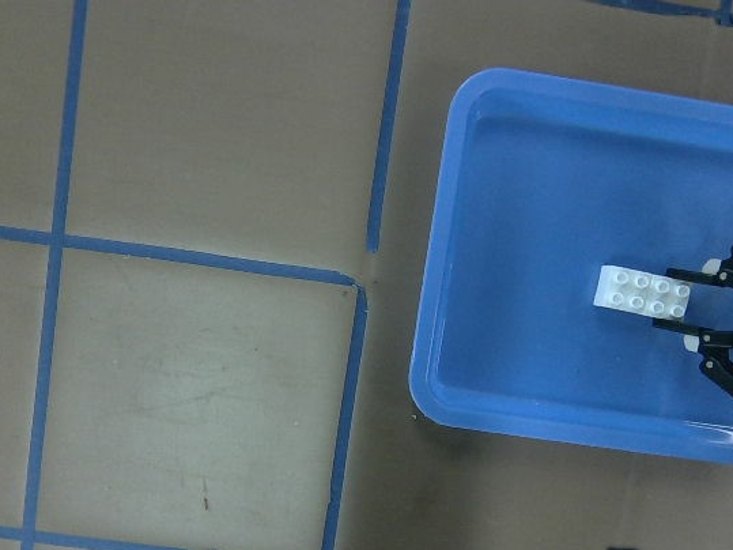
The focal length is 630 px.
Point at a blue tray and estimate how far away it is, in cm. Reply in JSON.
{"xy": [569, 176], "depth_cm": 49.5}
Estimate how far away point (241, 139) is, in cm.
49.1
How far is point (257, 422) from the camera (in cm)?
51.0
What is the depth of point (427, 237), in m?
0.50
